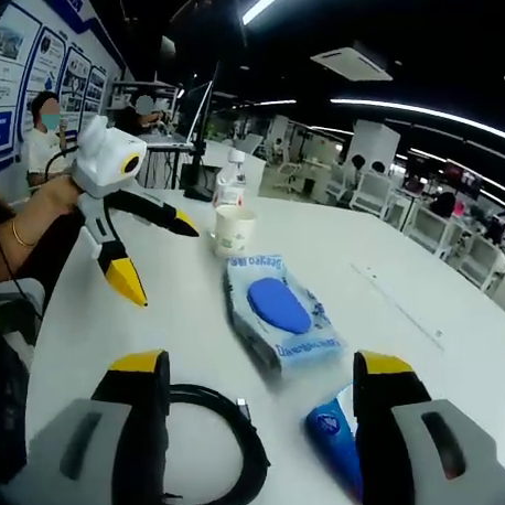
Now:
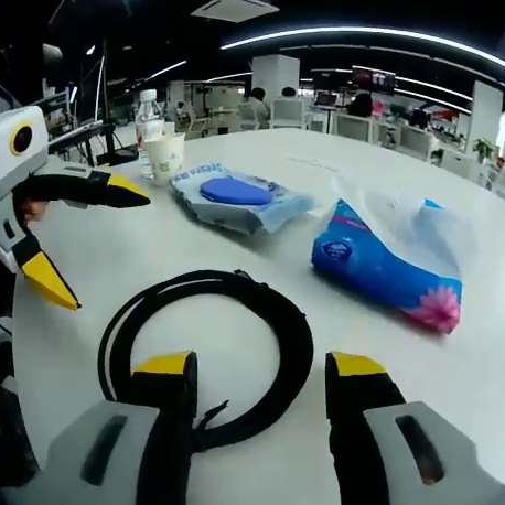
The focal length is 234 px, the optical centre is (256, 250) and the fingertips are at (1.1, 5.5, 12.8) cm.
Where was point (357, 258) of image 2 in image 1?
[340, 437]
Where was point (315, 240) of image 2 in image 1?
[315, 408]
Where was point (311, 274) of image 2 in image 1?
[302, 428]
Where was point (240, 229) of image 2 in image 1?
[264, 357]
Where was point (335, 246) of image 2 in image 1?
[328, 420]
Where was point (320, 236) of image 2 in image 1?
[321, 406]
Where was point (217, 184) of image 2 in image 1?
[266, 292]
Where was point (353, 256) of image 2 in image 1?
[338, 434]
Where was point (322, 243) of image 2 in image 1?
[319, 413]
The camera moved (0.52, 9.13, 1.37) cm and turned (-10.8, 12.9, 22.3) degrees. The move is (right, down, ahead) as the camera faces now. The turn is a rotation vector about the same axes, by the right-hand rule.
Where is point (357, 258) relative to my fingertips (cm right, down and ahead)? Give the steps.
In image 1: (340, 437)
Lens distortion: too large to triangulate
Depth ≈ 16.7 cm
Right of the camera ≈ 7.8 cm
Down from the camera ≈ 0.6 cm
From the fingertips = (right, down, depth) - fingertips = (7.8, 0.6, 16.7) - (1.1, 5.5, 12.8) = (6.7, -4.9, 3.9) cm
Would the fingertips close on that exact spot? no
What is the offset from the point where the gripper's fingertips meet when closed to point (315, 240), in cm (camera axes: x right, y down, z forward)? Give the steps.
In image 1: (315, 408)
Lens distortion: too large to triangulate
Depth ≈ 18.8 cm
Right of the camera ≈ 4.9 cm
Down from the camera ≈ -0.8 cm
From the fingertips = (right, down, depth) - fingertips = (4.9, -0.8, 18.8) - (1.1, 5.5, 12.8) = (3.8, -6.3, 6.0) cm
Would the fingertips close on that exact spot? no
